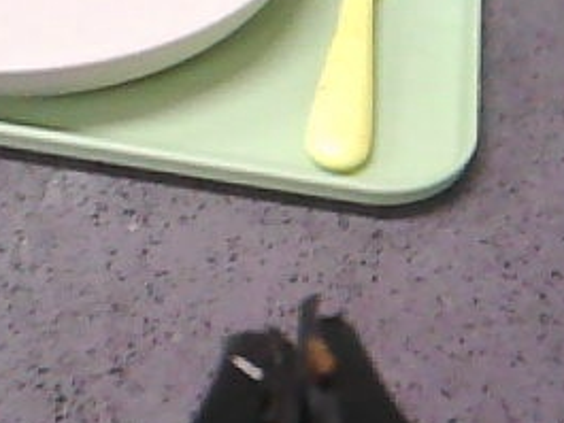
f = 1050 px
Identify the one closer to the camera: the point at (345, 109) or the point at (271, 360).

the point at (271, 360)

In this image, is the point at (484, 394) over 30 inches away from the camera? Return a boolean.

false

Which of the point at (507, 103) and the point at (37, 217) is the camera farther from?

the point at (507, 103)

The point at (175, 200) — depth?

roughly 13.4 inches

